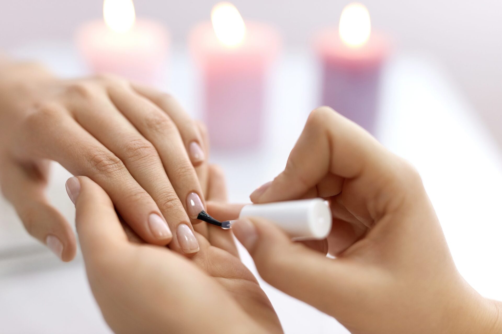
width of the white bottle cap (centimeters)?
1.5 centimeters
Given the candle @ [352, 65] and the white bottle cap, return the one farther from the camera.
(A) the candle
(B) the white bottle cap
(A) the candle
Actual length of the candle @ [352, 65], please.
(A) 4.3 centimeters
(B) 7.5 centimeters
(B) 7.5 centimeters
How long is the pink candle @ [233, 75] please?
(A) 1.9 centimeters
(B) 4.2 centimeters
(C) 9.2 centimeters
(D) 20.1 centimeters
(C) 9.2 centimeters
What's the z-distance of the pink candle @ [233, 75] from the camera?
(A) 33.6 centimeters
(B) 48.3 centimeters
(B) 48.3 centimeters
